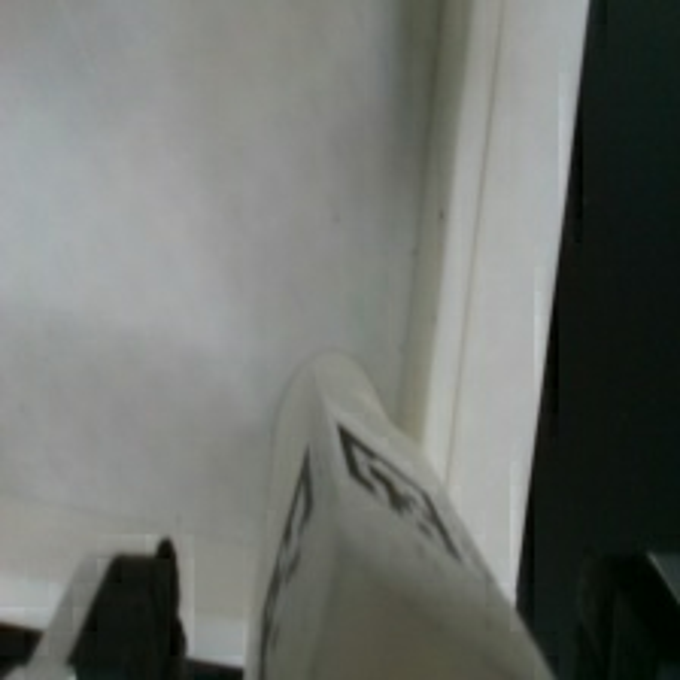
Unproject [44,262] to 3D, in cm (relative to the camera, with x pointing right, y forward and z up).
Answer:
(-8.0, 12.7, 1.1)

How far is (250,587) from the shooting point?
12.3 centimetres

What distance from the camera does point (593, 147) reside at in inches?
5.66

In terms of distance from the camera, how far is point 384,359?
141 millimetres

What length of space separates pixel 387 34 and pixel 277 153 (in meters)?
0.035

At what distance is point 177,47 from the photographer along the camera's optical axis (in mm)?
127

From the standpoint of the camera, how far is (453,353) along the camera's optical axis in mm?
117

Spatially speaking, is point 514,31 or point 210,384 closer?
point 514,31

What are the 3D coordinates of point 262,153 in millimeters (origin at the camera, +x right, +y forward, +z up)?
(-23, 132, 28)

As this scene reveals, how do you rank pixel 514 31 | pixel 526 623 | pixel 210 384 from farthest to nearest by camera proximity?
1. pixel 526 623
2. pixel 210 384
3. pixel 514 31

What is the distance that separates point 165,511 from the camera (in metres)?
0.136

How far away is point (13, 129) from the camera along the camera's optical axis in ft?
0.406

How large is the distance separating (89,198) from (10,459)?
4.6 centimetres

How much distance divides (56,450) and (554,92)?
0.139 meters

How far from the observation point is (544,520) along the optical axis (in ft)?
0.501

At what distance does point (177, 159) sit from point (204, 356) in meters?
0.031

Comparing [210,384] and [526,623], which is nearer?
[210,384]

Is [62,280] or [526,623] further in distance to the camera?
[526,623]

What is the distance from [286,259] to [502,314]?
0.058m

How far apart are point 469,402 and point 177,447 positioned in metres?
0.080

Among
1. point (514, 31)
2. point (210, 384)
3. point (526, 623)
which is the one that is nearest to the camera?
point (514, 31)

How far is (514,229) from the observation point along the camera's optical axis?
0.116 meters

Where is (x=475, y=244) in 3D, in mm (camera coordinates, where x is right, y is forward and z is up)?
(31, 115, 12)
